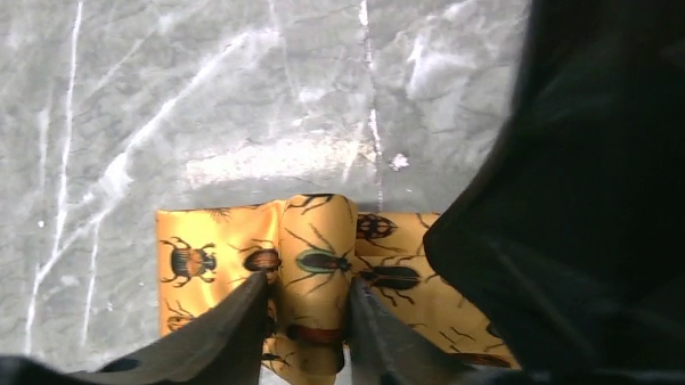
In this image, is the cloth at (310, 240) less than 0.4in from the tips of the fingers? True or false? false
